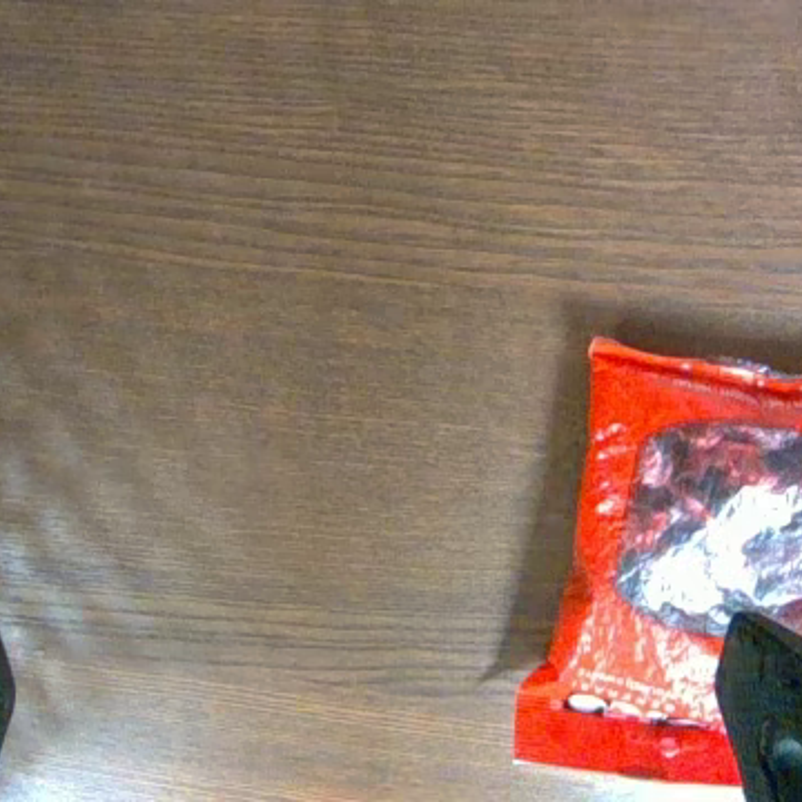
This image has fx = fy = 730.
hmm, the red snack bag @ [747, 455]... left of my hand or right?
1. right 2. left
1
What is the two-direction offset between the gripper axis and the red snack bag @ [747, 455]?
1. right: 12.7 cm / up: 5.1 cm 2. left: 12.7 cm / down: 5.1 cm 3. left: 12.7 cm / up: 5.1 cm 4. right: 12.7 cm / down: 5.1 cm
4
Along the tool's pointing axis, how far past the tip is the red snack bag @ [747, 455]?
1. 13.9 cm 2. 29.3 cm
1
